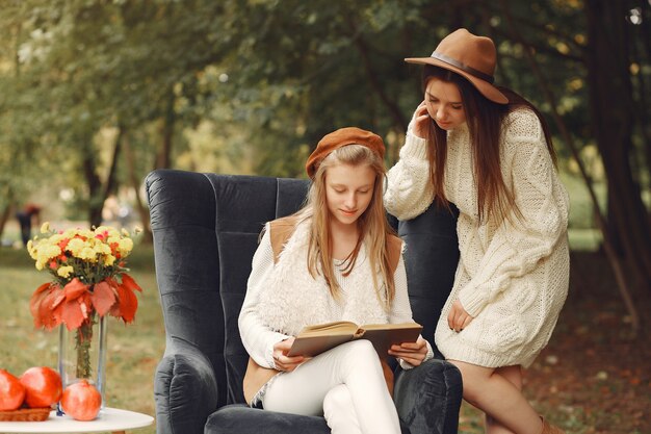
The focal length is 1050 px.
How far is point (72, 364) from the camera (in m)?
3.441
